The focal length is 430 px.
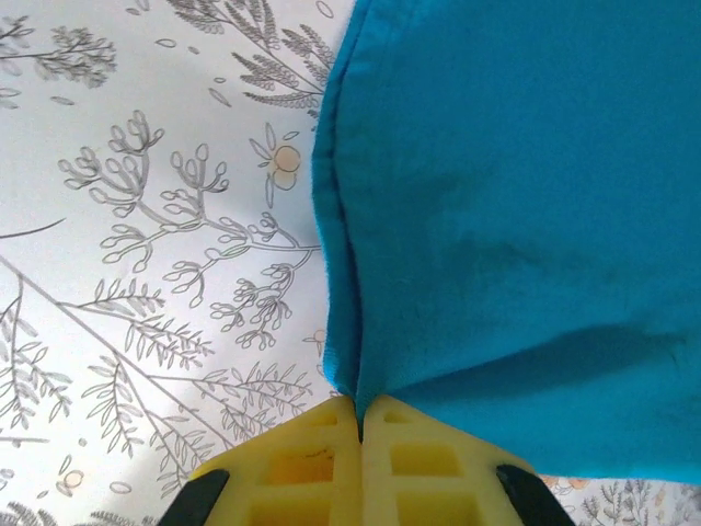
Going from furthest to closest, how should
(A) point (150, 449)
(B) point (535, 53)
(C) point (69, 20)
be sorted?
1. (B) point (535, 53)
2. (A) point (150, 449)
3. (C) point (69, 20)

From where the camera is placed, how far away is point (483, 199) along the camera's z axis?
183mm

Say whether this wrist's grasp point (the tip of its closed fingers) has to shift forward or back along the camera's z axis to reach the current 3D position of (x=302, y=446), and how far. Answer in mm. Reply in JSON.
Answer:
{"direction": "back", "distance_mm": 22}

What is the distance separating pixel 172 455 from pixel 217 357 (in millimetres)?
42

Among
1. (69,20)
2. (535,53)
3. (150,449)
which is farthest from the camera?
(535,53)

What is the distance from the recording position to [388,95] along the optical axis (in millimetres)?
179

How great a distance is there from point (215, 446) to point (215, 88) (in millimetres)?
141

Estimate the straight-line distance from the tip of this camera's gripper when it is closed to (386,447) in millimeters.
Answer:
25

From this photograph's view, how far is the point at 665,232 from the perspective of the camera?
19.5 cm

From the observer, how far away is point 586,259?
7.44 inches

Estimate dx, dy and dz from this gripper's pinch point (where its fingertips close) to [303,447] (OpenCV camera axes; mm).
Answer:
(-10, -3, -22)

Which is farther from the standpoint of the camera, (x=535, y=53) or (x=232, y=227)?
(x=535, y=53)

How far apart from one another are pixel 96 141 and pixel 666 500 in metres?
0.473

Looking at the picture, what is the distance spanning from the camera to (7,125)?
0.130 metres

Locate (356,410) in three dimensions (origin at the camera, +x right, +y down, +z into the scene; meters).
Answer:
(0.000, 0.029, 0.084)

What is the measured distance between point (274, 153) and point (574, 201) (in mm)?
133

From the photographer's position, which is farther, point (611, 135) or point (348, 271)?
point (611, 135)

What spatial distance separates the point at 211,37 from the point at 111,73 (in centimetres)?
3.7

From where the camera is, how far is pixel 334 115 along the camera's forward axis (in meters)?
0.176

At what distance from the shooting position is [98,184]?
143 mm

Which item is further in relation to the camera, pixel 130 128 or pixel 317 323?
pixel 317 323

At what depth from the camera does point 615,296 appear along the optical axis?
19.2 cm

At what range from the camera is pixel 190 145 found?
0.506 ft

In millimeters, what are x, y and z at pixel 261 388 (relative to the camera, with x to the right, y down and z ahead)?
(-39, 53, 180)

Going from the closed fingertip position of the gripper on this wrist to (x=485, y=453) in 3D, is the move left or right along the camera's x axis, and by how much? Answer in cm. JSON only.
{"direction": "right", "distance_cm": 1.9}

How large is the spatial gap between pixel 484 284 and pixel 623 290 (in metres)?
0.071

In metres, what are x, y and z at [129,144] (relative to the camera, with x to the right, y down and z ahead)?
(-0.077, -0.041, 0.146)
